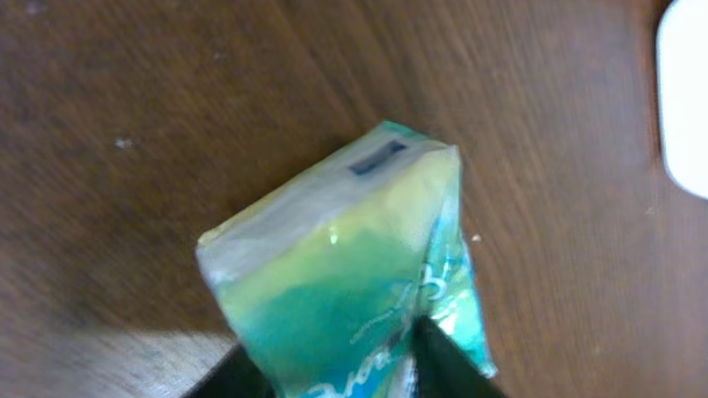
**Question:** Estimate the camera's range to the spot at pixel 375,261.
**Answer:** 7.4cm

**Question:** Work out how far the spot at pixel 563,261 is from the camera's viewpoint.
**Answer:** 15.3cm

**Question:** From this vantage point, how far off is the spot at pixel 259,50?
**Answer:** 7.8cm

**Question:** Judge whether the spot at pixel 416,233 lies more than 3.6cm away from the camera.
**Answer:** Yep

